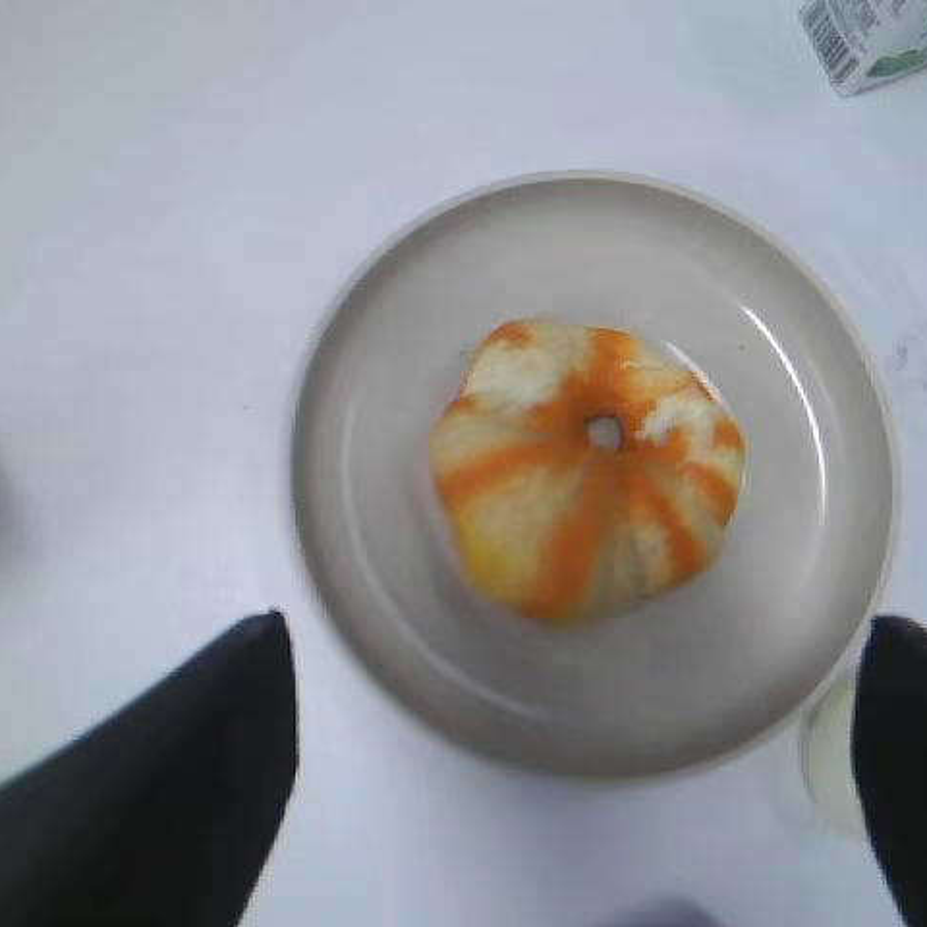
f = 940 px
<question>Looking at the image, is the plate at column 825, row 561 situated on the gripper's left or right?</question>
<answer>right</answer>
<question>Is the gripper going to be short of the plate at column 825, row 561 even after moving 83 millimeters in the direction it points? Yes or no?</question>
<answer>yes</answer>
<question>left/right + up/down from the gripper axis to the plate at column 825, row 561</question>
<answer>right 93 millimeters; down 90 millimeters</answer>
